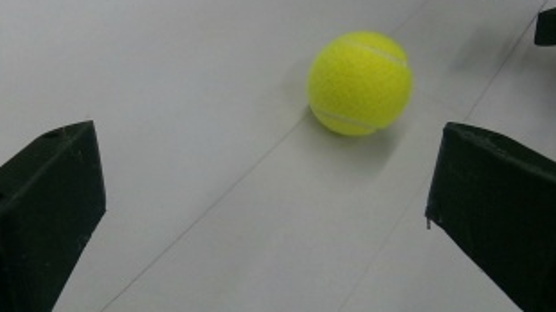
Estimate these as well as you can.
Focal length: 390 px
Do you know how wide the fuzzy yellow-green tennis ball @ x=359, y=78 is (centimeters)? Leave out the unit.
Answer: 6.2
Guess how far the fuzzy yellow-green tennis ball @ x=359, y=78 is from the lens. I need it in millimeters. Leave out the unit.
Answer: 228
